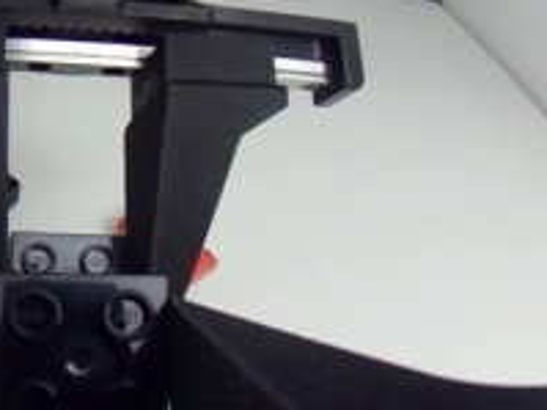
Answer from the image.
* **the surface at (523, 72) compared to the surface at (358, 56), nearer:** the surface at (358, 56)
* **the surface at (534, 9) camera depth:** 88.7 cm
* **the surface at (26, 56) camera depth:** 14.3 cm
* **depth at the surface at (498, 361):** 47.0 cm
